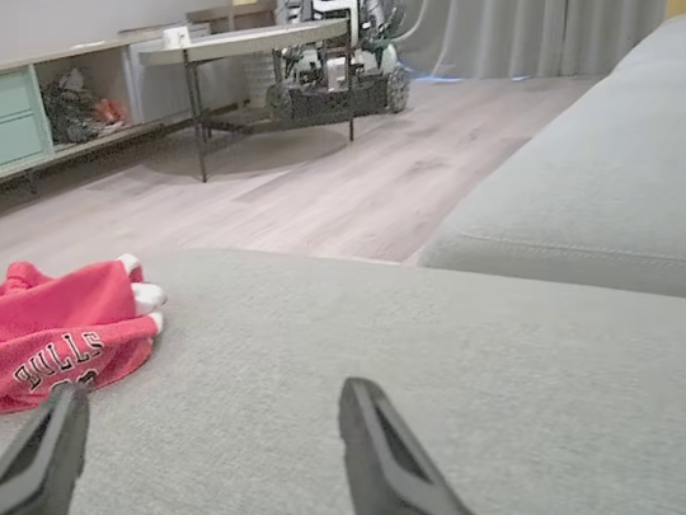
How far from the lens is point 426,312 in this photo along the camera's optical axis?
1.475 ft

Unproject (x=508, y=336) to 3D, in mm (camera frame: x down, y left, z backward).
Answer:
(49, -98, -407)

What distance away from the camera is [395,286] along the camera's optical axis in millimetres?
500

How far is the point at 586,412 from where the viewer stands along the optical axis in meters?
0.328

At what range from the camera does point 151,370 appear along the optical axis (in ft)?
1.278

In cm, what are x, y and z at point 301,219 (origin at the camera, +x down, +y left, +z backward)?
(-10.8, 12.3, -186.9)

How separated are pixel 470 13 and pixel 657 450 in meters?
3.954

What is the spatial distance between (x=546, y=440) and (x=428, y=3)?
4043 millimetres

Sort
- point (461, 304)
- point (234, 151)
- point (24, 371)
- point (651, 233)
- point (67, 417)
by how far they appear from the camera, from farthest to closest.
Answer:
point (234, 151) → point (651, 233) → point (461, 304) → point (24, 371) → point (67, 417)

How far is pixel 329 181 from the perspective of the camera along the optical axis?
2.241 meters

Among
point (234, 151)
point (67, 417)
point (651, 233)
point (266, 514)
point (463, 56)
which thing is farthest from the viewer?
point (463, 56)

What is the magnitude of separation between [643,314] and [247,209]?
1.656m

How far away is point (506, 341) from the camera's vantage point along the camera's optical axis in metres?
0.400

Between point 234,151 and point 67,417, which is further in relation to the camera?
point 234,151

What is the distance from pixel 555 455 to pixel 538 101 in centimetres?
312.6

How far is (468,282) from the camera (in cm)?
51.4

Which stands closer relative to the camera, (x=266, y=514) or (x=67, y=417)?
(x=67, y=417)

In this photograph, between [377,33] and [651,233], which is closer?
[651,233]

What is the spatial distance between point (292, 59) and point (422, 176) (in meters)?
1.401

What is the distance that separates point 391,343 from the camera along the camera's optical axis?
0.403 metres

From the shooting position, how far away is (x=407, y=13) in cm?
410.2

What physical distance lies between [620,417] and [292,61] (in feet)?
10.424

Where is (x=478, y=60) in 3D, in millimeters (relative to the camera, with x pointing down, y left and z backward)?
(-1102, -734, -3999)
